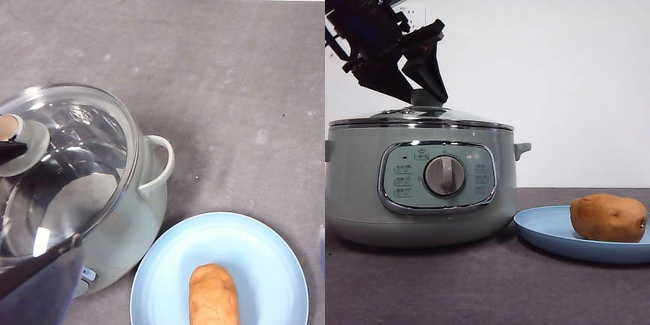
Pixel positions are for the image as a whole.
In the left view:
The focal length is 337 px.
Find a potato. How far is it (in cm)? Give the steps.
Pixel: (213, 299)
Opposite edges: (189, 305), (237, 303)
Size in pixels = √((237 − 189)² + (305 − 303)²) = 48 px
True size ≈ 5.0 cm
Depth = focal length × true size ÷ size in pixels = 337 × 5.0 ÷ 48 = 35.1 cm
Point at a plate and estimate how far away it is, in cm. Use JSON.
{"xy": [258, 256], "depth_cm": 41.5}
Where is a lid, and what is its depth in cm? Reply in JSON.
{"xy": [56, 181], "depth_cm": 49.2}
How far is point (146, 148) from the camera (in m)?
0.384
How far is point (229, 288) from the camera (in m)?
0.352
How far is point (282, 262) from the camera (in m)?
0.403
